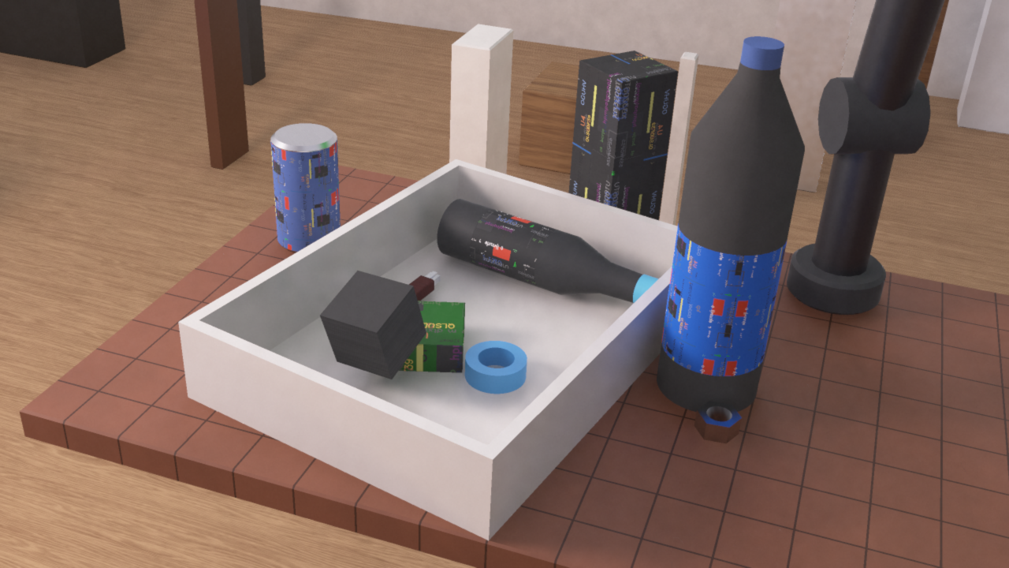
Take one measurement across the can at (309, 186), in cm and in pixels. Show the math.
True size ~ 6.4 cm
Endpoints: (274, 189), (338, 185)
Size in pixels = sqrt((338 - 274)**2 + (189 - 185)**2) = 64 px
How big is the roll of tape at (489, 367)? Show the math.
True size ~ 5.2 cm
Endpoints: (465, 367), (526, 367)
Size in pixels = 526 - 465 = 61 px
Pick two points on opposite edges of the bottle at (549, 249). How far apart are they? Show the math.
True size ~ 5.8 cm
Endpoints: (537, 285), (556, 229)
Size in pixels = sqrt((556 - 537)**2 + (285 - 229)**2) = 59 px
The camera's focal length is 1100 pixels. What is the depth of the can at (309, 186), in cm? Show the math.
Distance from the camera = focal length * true size / size in pixels = 1100 * 6.4 / 64 = 110.0 cm
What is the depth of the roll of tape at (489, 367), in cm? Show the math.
Distance from the camera = focal length * true size / size in pixels = 1100 * 5.2 / 61 = 93.8 cm
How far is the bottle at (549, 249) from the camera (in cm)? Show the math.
Distance from the camera = focal length * true size / size in pixels = 1100 * 5.8 / 59 = 108.1 cm
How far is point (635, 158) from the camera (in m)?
1.097
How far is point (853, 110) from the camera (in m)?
0.984
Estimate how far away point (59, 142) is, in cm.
320.5
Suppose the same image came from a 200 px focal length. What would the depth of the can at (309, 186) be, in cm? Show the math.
Distance from the camera = focal length * true size / size in pixels = 200 * 6.4 / 64 = 20.0 cm
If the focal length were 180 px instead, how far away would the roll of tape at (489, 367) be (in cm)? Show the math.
Distance from the camera = focal length * true size / size in pixels = 180 * 5.2 / 61 = 15.3 cm
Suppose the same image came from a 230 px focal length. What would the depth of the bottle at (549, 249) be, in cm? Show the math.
Distance from the camera = focal length * true size / size in pixels = 230 * 5.8 / 59 = 22.6 cm
